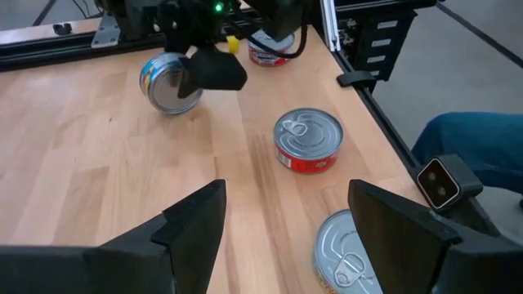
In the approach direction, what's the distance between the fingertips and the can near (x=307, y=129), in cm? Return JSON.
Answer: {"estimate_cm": 22.5}
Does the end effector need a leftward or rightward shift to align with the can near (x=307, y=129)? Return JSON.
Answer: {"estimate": "right"}
